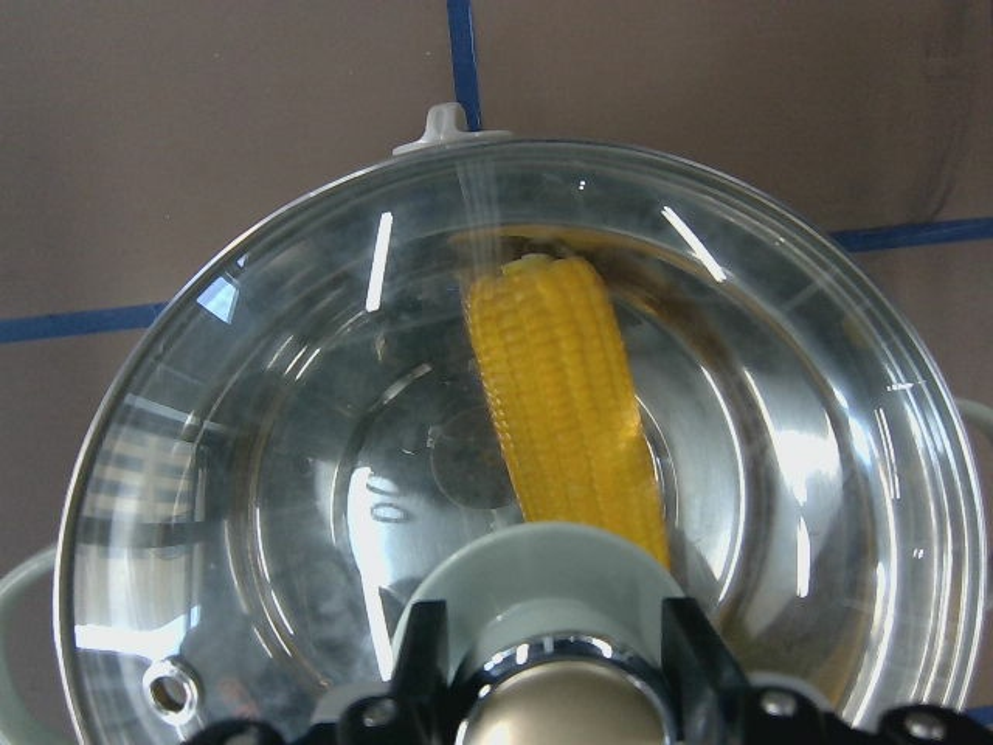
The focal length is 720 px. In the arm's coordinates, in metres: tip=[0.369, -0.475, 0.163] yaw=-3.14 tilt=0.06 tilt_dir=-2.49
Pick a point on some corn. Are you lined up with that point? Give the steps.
Corn: at (543, 325)
Where the gripper would land: (554, 637)
Offset right in the image: about 0.005 m
Offset up in the image: about 0.070 m
Image right, in the arm's axes = (cos(yaw), sin(yaw)) = (cos(-3.14), sin(-3.14)) = (-1.000, -0.002)
Image up, in the arm's axes = (-sin(yaw), cos(yaw)) = (0.002, -1.000)
Move = offset right * image right + offset up * image up = 0.005 * (-1.000, -0.002) + 0.070 * (0.002, -1.000) = (-0.005, -0.070) m
Target = tip + move = (0.369, -0.475) + (-0.005, -0.070) = (0.364, -0.545) m
Distance to move = sqrt((-0.005)^2 + (-0.070)^2) = 0.070 m
Lined up (within 0.02 m)? 0.070 >= 0.02, so no
